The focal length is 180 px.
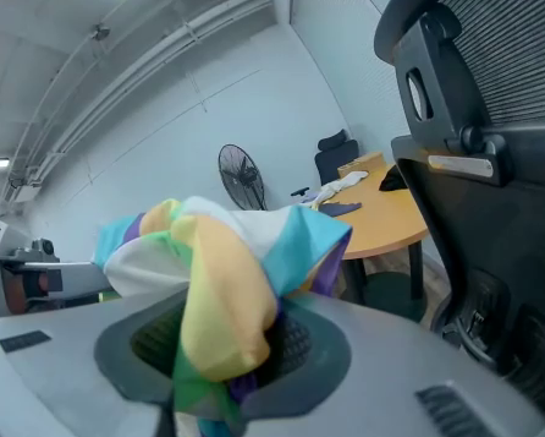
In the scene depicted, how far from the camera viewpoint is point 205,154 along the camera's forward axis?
6.623 ft

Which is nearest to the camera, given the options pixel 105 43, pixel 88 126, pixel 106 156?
pixel 105 43

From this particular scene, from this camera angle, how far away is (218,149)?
2004 mm

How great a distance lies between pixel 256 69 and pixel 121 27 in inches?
71.12

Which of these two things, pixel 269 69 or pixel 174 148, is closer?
pixel 269 69

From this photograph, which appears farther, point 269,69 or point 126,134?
point 126,134

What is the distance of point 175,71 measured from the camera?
5.583ft

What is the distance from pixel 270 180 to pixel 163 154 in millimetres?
1445

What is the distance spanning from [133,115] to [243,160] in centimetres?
189.5

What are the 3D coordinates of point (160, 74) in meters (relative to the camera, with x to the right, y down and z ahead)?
(-1.427, -1.923, 1.697)

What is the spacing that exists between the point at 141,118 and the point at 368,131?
271.9cm

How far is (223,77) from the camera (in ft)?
5.751

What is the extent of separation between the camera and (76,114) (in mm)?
1519

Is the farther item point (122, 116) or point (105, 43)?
point (122, 116)

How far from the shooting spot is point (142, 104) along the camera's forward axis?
1812mm

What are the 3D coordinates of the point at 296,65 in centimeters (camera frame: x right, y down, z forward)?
(35.2, -167.4, 167.8)

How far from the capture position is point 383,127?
46.48 inches

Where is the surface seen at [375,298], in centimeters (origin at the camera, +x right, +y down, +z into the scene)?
(66.7, 51.2, 113.8)

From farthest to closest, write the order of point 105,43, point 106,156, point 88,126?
point 106,156, point 88,126, point 105,43

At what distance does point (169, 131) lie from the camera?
1933 millimetres

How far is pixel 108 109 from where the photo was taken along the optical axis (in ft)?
5.001

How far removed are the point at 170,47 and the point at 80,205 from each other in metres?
3.168

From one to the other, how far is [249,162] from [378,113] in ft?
3.629
